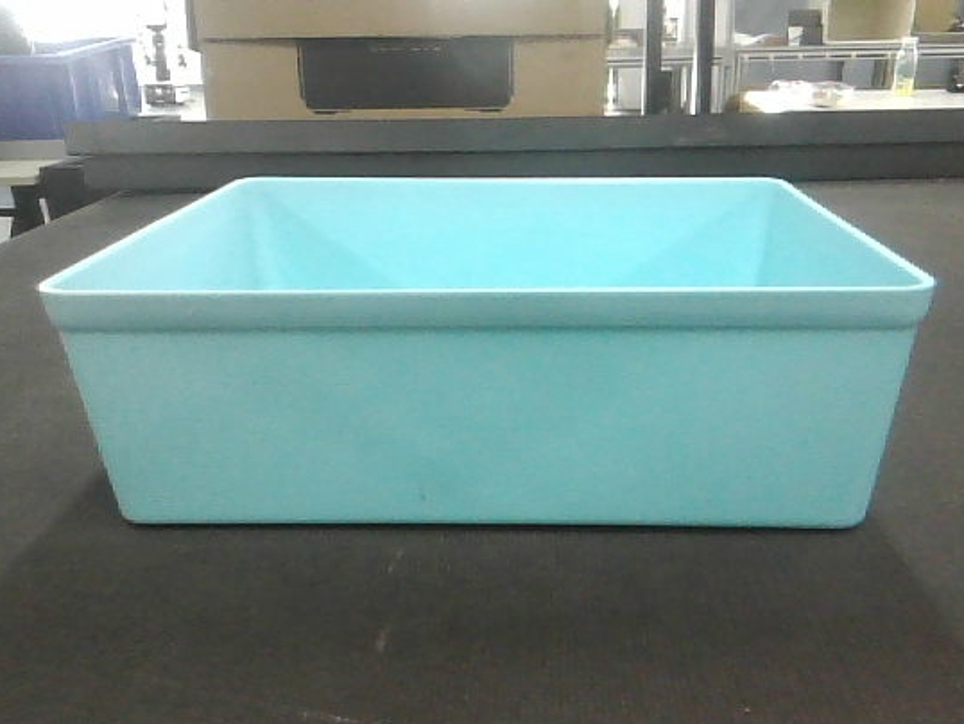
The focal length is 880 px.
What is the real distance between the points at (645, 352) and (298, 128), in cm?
87.1
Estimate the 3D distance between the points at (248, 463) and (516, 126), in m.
0.80
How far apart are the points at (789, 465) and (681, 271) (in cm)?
22.6
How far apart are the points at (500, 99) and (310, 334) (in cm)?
82.3
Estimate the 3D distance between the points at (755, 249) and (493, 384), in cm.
26.6
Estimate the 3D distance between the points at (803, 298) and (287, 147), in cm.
89.8
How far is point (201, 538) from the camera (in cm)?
35.3
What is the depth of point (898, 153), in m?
1.04
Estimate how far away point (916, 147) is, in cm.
103.6
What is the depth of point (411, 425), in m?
0.33
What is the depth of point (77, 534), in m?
0.36
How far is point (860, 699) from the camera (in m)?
0.26
